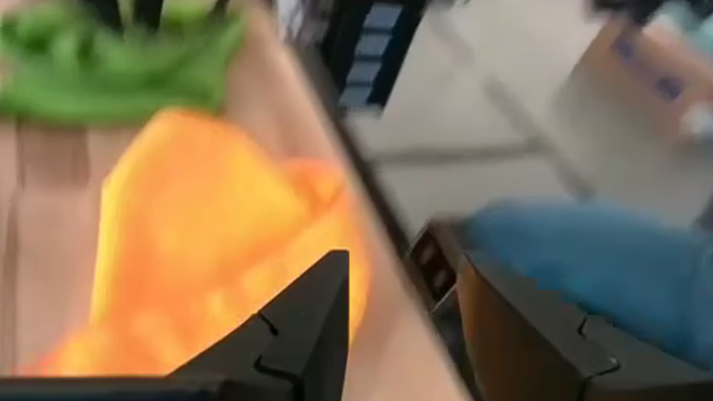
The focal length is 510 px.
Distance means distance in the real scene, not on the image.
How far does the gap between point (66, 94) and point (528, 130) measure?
1.895 metres

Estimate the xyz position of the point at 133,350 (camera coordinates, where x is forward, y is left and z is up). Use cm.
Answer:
(22.8, 9.9, -6.6)

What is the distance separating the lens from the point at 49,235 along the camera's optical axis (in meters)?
0.293

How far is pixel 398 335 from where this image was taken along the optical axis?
12.20 inches

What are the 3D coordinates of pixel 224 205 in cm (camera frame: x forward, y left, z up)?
(27.1, 7.0, -0.3)

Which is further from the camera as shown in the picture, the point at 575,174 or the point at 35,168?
the point at 575,174

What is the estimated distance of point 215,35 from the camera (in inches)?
16.93

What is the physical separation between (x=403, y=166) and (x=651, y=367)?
158.3cm

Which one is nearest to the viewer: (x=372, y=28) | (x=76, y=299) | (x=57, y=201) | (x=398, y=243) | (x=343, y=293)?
(x=343, y=293)

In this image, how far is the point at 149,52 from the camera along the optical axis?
1.244ft

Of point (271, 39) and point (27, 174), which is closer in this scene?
point (27, 174)

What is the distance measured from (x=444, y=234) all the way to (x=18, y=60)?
0.299m

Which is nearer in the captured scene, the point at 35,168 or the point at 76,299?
the point at 76,299

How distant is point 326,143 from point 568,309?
1.170 feet

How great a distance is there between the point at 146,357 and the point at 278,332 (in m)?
0.184

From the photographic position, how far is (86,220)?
308 millimetres

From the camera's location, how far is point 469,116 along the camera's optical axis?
1.959 metres

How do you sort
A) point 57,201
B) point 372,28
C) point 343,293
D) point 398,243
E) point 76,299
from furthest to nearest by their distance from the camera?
point 372,28 → point 398,243 → point 57,201 → point 76,299 → point 343,293

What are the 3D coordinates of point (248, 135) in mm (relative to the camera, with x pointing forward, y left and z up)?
(399, 85, 51)

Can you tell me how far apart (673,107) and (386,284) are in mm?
2369

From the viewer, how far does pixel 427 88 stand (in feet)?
6.643

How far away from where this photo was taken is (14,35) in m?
0.345

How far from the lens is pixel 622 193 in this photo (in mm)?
1853
